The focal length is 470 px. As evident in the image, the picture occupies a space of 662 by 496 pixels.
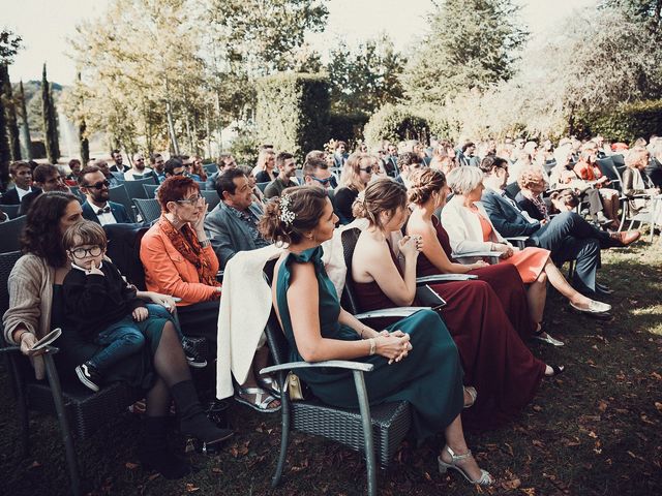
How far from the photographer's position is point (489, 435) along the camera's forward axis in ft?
8.80

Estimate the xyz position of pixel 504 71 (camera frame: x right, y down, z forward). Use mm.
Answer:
(11821, -12033, 32062)

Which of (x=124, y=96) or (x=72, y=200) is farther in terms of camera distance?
(x=124, y=96)

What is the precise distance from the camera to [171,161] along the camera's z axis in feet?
19.1

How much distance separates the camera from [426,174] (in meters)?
3.49

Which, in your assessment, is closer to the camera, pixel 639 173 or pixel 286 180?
pixel 286 180

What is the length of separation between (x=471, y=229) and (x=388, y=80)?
34.3m

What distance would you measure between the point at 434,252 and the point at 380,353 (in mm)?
1422

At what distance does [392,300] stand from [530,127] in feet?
61.7

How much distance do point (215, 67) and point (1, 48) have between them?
9896 mm

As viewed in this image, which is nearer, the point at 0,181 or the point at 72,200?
the point at 72,200

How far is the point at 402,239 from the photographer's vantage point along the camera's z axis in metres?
2.89

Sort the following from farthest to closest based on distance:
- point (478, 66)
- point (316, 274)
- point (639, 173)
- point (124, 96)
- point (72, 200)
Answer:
point (478, 66) → point (124, 96) → point (639, 173) → point (72, 200) → point (316, 274)

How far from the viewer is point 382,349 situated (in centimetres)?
208

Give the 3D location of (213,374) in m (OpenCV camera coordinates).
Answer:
(-0.78, 0.85, 3.14)

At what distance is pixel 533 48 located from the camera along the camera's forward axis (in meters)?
19.6

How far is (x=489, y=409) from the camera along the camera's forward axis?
9.01 ft

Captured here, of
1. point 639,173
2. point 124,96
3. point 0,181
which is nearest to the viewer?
point 639,173

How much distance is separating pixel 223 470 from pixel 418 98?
1328 inches

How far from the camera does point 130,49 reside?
16.9 m

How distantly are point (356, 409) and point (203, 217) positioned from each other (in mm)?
1868

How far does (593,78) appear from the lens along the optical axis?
1767 centimetres

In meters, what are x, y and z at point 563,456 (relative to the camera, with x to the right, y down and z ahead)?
(1.24, 1.11, 2.50)
